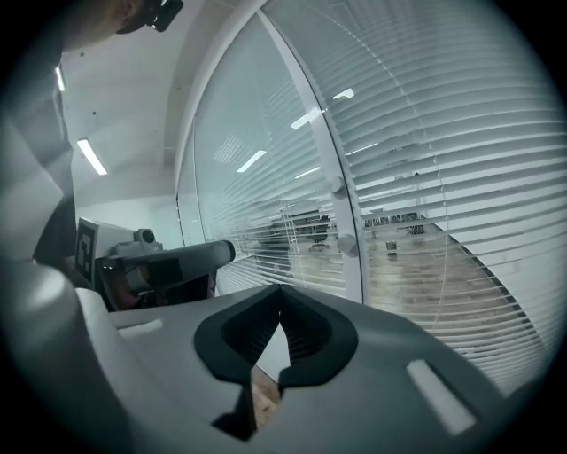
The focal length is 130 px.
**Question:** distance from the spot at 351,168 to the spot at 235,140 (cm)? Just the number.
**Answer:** 48.7

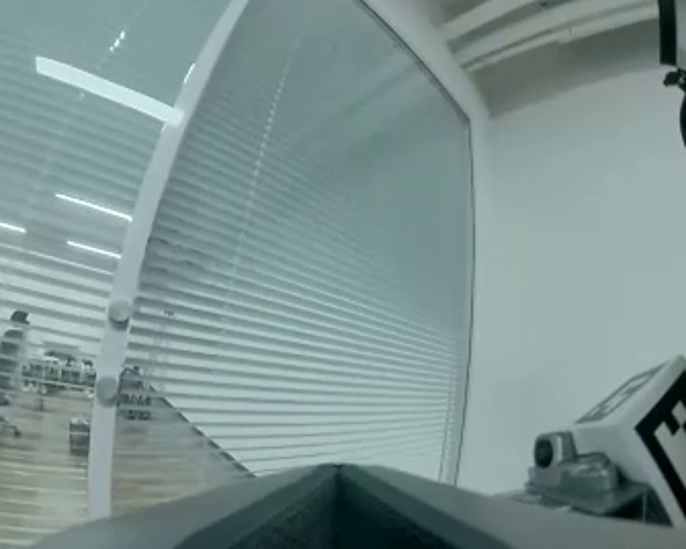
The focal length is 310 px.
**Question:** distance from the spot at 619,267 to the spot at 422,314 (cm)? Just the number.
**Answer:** 75.5

